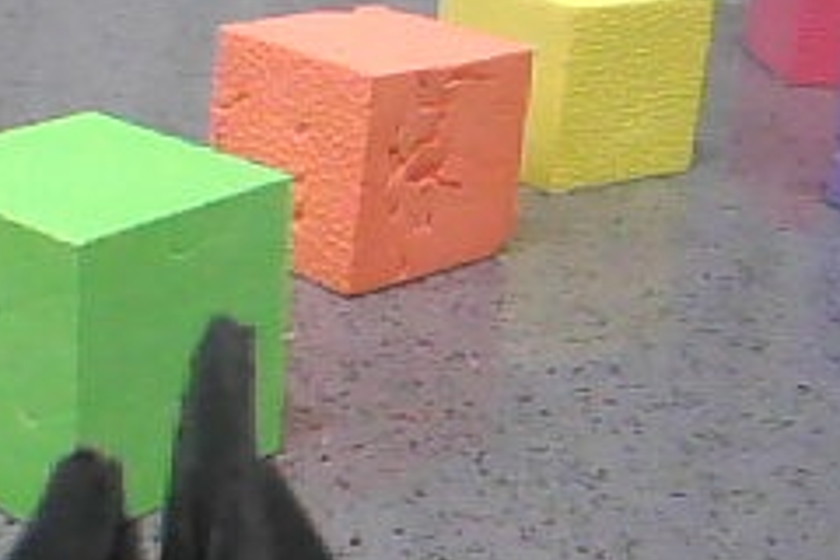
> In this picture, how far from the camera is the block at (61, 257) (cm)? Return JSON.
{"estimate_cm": 30.9}
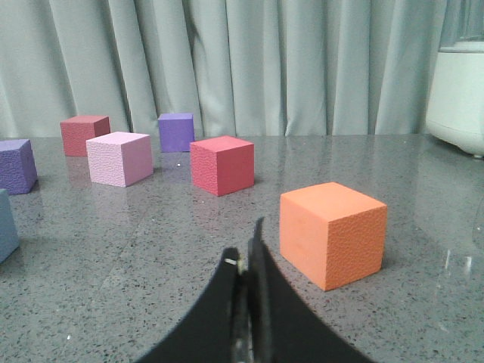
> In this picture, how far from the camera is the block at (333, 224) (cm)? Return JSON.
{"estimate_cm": 26.8}
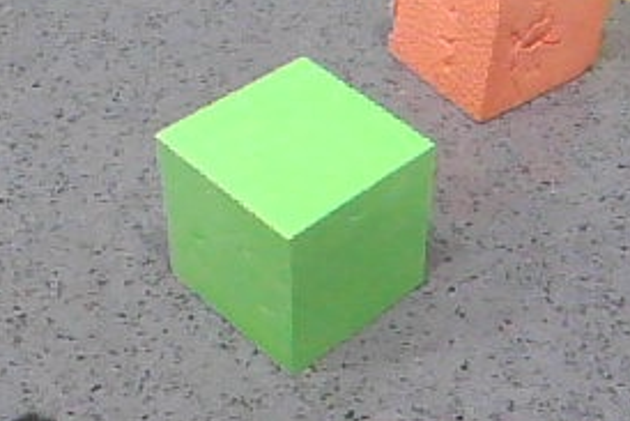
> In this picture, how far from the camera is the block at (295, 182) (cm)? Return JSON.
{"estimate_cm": 32.4}
